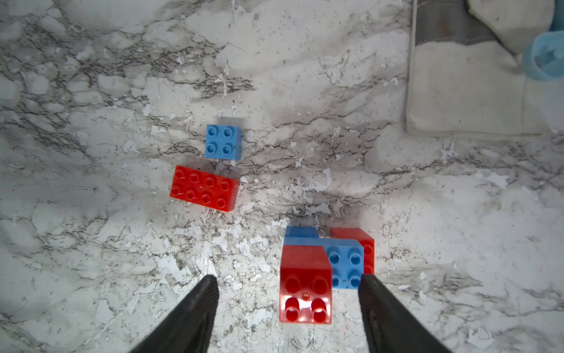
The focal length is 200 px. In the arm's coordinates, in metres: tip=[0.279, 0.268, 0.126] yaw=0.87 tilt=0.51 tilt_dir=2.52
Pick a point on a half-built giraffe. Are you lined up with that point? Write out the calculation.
Half-built giraffe: at (305, 268)
Spot straight below the gripper: (286, 265)
Error right in the picture ≈ 0.011 m
Error up in the picture ≈ -0.001 m
Picture right, in the arm's axes = (cos(yaw), sin(yaw)) = (cos(0.87), sin(0.87)) = (0.645, 0.764)
Picture up, in the arm's axes = (-sin(yaw), cos(yaw)) = (-0.764, 0.645)
Move = error right × picture right + error up × picture up = 0.011 × (0.645, 0.764) + (-0.001) × (-0.764, 0.645) = (0.008, 0.008) m
Goal = tip + move = (0.279, 0.268) + (0.008, 0.008) = (0.287, 0.276) m
Length of the move = √(0.008² + 0.008²) = 0.011 m
Lined up (within 0.02 m)? 0.011 < 0.02, so yes
